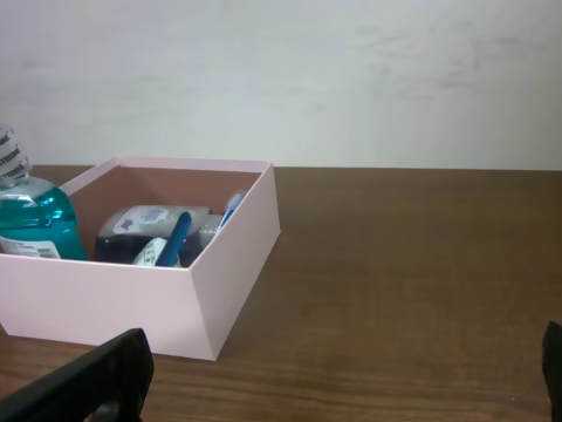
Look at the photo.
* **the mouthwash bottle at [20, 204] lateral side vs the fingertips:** left
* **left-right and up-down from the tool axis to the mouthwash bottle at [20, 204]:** 21.8 centimetres to the left, 3.4 centimetres down
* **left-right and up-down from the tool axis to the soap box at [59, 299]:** 20.8 centimetres to the left, 10.9 centimetres down
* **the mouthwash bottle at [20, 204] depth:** 26.1 centimetres
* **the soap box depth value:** 28.5 centimetres
